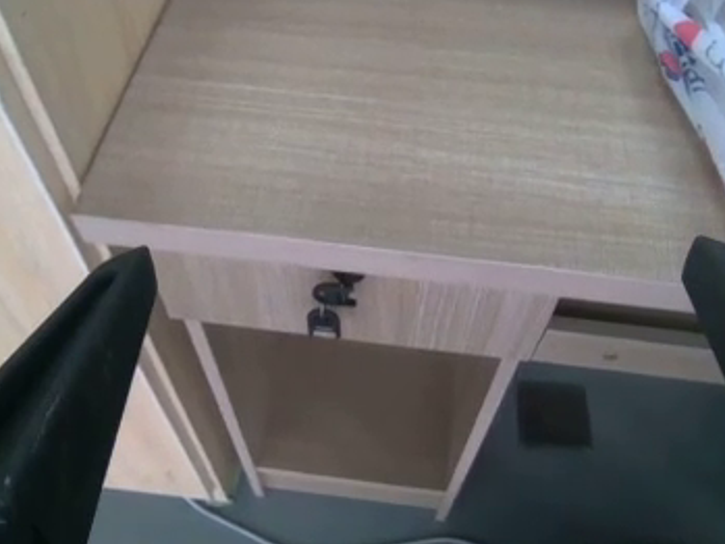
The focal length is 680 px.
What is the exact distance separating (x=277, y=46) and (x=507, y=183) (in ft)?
0.664

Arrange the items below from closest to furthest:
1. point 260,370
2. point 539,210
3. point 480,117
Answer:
point 539,210, point 480,117, point 260,370

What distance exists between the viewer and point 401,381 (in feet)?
3.233

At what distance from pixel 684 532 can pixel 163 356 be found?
82.5 cm

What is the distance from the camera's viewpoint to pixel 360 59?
50.8cm

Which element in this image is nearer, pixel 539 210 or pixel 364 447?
pixel 539 210

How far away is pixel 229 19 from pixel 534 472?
81.5 cm

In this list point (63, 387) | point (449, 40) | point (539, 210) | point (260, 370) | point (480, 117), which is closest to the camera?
point (63, 387)

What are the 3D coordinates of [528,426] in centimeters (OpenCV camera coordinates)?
(26.6, 24.8, 109.6)

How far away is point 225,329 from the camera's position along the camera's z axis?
2.163ft

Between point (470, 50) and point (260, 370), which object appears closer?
point (470, 50)

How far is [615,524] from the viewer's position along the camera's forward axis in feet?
3.320

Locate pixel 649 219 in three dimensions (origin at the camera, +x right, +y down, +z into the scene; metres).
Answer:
(0.179, -0.033, 0.433)

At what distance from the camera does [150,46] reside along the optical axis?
0.504m

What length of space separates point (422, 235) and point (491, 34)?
0.685 feet

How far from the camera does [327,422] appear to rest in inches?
37.33

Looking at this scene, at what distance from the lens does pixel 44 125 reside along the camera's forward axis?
1.267 feet

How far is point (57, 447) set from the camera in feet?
0.291

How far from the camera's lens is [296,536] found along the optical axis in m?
0.997

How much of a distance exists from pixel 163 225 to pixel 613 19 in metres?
0.389

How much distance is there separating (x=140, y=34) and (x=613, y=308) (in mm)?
391

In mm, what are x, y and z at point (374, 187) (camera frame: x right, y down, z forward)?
(8, -53, 436)

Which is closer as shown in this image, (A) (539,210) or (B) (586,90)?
(A) (539,210)
